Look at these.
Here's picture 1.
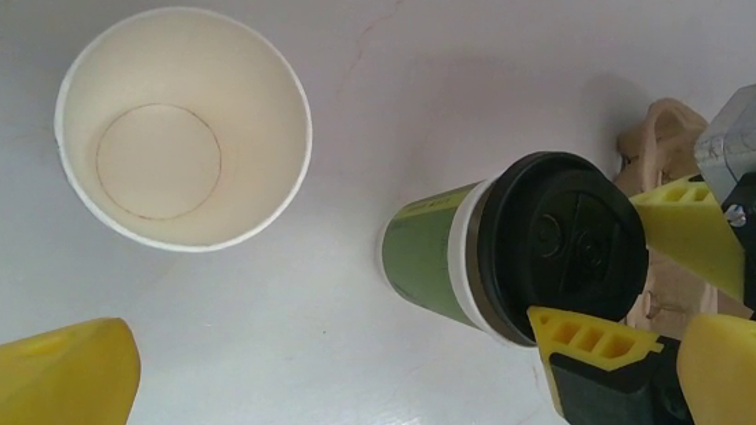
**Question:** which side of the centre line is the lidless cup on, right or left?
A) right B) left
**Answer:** B

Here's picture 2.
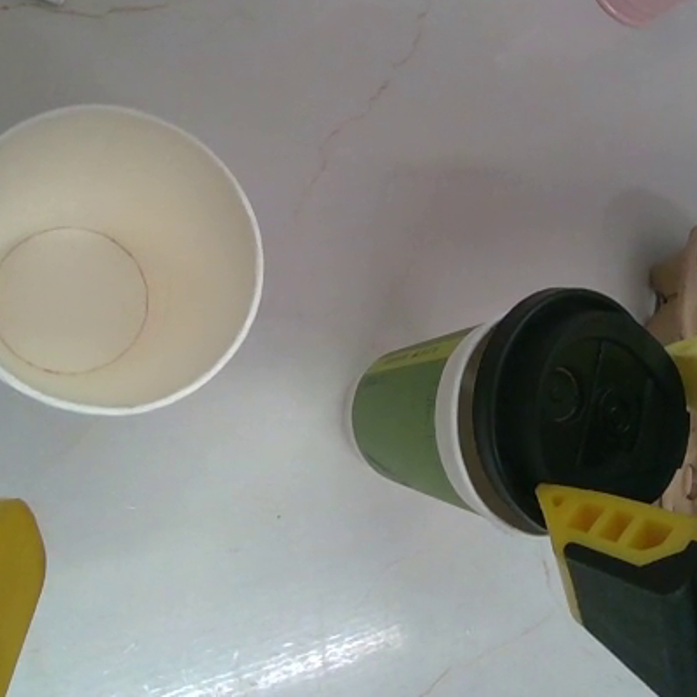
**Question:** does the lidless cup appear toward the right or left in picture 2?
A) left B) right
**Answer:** A

